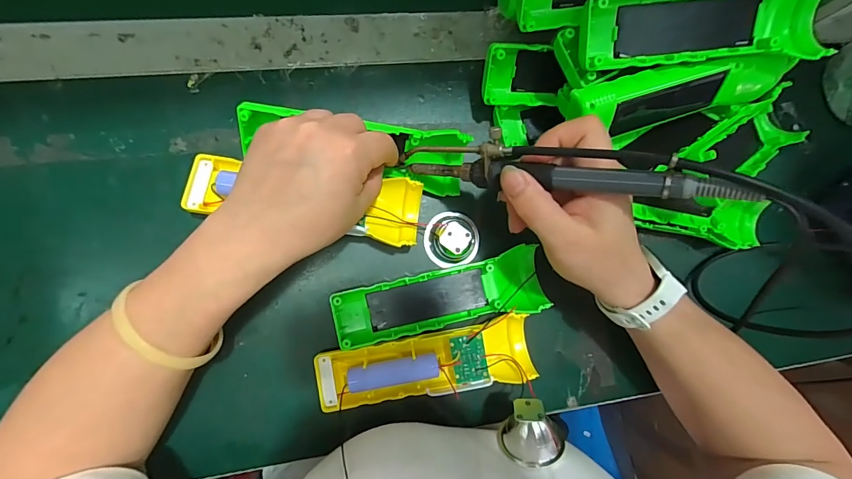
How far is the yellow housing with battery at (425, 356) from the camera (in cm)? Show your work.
Opposite edges: (316, 381), (528, 347)
Real size ≈ 16.5 cm
Size in pixels = √((528 - 316)² + (381 - 347)²) = 215 px
Focal length ≈ 390 px
Distance = focal length · real size / size in pixels = 390 · 16.5 / 215 = 29.9 cm
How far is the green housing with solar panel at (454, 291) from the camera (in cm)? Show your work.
Opposite edges: (335, 330), (537, 278)
Real size ≈ 16.2 cm
Size in pixels = √((537 - 335)² + (330 - 278)²) = 209 px
Distance = focal length · real size / size in pixels = 390 · 16.2 / 209 = 30.2 cm
